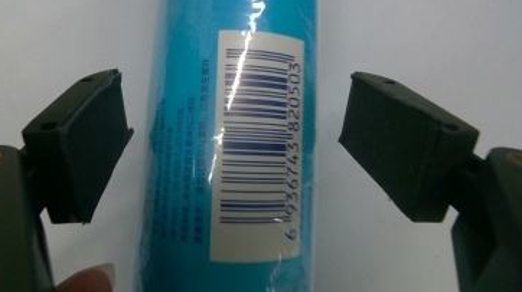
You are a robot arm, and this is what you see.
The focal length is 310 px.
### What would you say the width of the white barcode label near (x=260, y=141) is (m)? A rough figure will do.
My estimate is 0.02 m.

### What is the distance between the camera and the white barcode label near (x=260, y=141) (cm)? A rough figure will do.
Somewhere near 8 cm.

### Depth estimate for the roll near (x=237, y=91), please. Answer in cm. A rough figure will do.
8 cm.

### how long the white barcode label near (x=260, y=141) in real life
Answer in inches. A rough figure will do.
I make the white barcode label near (x=260, y=141) about 2 in.

